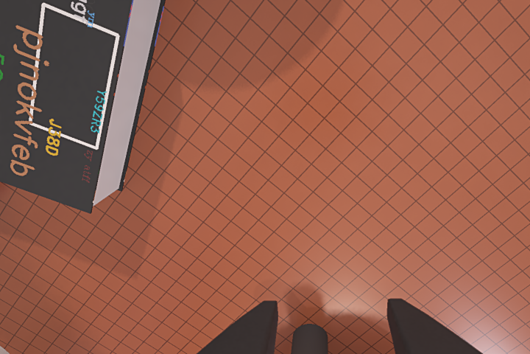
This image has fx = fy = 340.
Along the gripper's pointing direction, would the cap at pixel (310, 340) lie beyond a 0.2 m advance? Write 1 for yes and 0 for no. 0
Should the jaws be shifted right to match up with the point at (34, 220)? Write 1 for yes and 0 for no. 0
Give me the side offset to the cap at pixel (310, 340), measured from the fingertips. Answer in m. 0.008 m to the left
Where does the point at (522, 102) sit relative to the end effector, in its frame, along all three axes, in m? 0.110 m to the right, 0.029 m up, 0.126 m forward
